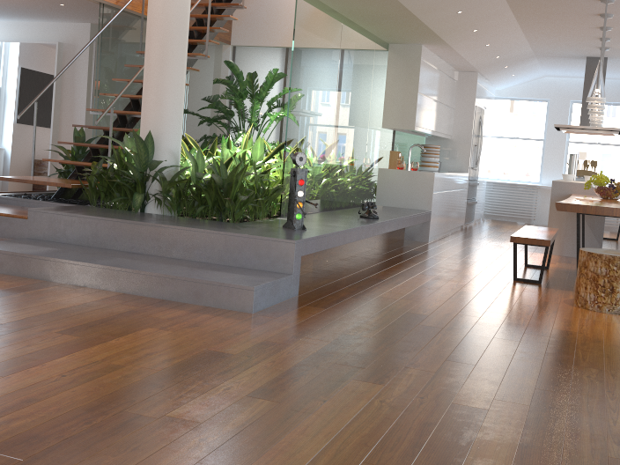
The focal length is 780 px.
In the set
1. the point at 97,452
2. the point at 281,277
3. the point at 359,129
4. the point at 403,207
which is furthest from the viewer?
the point at 403,207

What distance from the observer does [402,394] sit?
3.15 m

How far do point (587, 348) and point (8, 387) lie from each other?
295 cm

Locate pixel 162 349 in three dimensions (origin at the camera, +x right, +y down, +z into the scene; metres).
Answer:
(-0.67, 0.53, 3.55)

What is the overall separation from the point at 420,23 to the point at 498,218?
6.84 m

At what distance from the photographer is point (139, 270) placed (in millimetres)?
4690

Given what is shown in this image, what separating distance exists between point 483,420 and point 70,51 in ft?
28.1

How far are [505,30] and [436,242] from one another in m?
2.53

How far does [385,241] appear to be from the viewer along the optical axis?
27.3ft

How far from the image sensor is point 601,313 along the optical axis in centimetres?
532

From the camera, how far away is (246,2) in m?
10.3

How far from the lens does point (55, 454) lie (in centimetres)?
230

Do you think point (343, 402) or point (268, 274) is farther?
point (268, 274)

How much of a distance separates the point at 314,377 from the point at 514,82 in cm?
1075

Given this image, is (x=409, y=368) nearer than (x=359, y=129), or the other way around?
(x=409, y=368)

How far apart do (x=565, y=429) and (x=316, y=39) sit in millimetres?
4726

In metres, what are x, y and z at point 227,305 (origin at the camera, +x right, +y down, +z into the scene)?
(-0.47, 0.42, 4.50)

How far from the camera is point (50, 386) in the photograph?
2.91 m

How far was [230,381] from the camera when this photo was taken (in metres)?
3.14

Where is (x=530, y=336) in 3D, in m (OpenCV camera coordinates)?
(1.24, 0.59, 4.42)

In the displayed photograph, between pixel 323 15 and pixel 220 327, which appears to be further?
pixel 323 15

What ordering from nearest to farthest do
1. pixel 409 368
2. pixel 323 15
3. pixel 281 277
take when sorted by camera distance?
pixel 409 368
pixel 281 277
pixel 323 15

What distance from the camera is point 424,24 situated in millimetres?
7581
